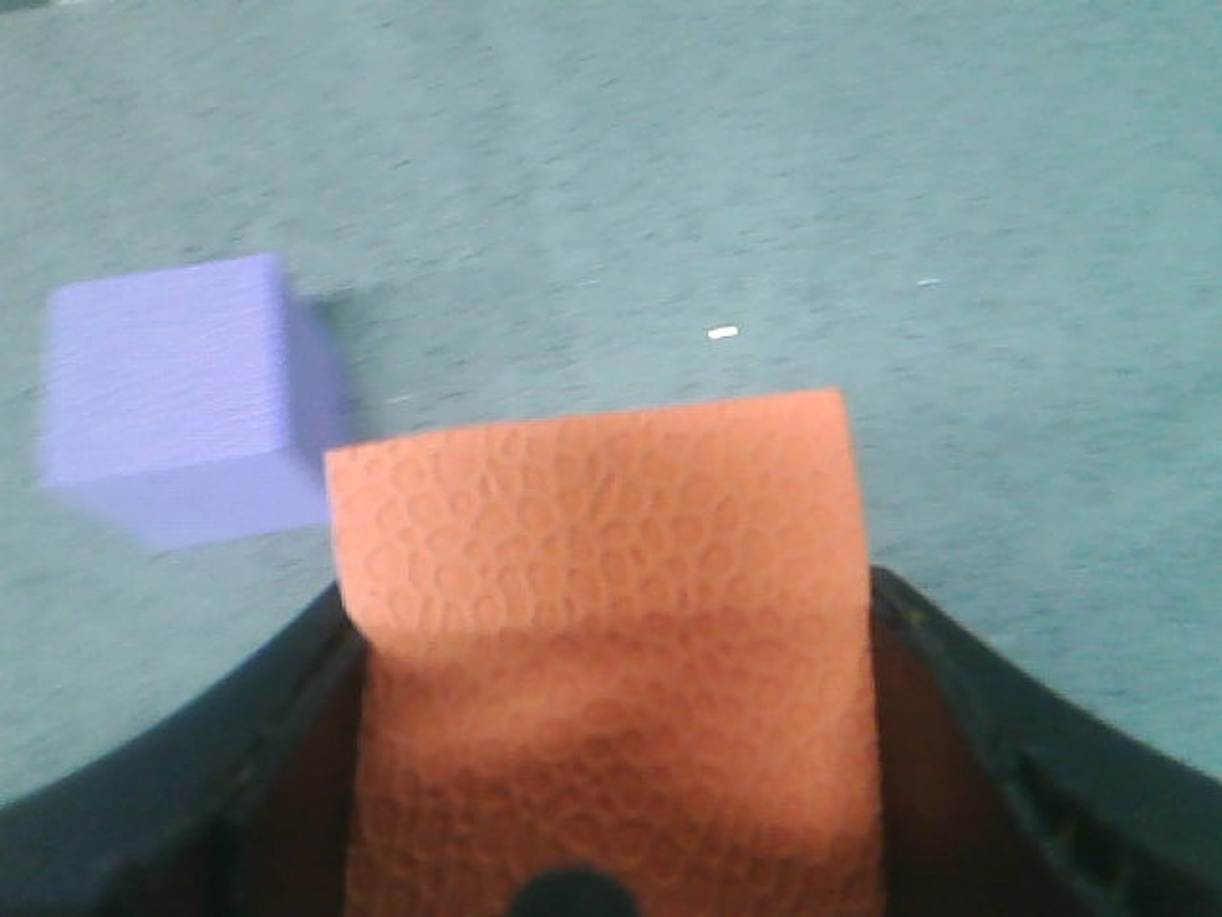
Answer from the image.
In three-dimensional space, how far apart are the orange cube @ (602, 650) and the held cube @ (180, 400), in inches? ~7.3 in
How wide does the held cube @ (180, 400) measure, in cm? ~8.7 cm
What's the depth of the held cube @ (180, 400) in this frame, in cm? ~24.4 cm
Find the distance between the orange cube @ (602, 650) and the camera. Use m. ~0.099 m
